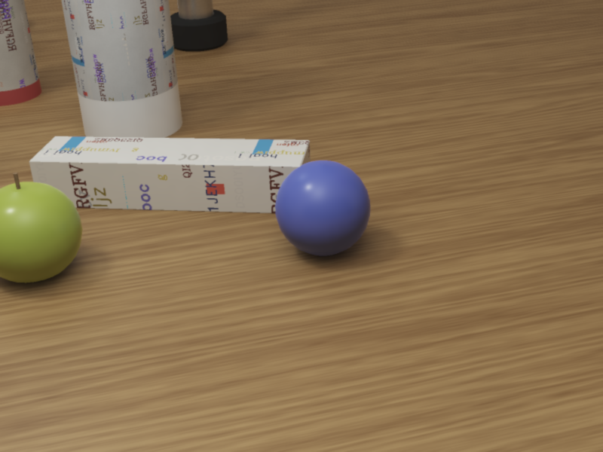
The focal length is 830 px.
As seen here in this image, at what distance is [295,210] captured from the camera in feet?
1.647

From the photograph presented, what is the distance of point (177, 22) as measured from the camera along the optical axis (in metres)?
0.950

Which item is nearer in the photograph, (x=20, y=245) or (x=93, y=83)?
(x=20, y=245)

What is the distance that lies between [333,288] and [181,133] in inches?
11.52

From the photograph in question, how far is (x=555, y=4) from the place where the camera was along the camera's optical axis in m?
1.092

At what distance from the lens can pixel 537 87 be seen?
0.806 m

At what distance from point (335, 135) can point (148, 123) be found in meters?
0.162

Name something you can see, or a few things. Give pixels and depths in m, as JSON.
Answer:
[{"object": "box", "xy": [169, 172], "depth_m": 0.584}]

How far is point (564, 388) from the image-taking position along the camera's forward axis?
40.9 centimetres

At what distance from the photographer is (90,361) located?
44.4 centimetres

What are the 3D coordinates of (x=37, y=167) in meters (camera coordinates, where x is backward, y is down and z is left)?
(-0.597, -0.042, 0.191)

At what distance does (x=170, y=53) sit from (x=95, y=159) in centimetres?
16.0

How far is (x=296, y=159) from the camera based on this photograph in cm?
57.8

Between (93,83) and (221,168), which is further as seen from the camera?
(93,83)

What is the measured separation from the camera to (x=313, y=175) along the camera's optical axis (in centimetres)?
50.5

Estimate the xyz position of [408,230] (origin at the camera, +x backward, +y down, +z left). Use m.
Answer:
(-0.560, 0.003, -0.073)

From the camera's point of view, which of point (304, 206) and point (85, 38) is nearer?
point (304, 206)

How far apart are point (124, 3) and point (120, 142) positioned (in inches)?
4.85
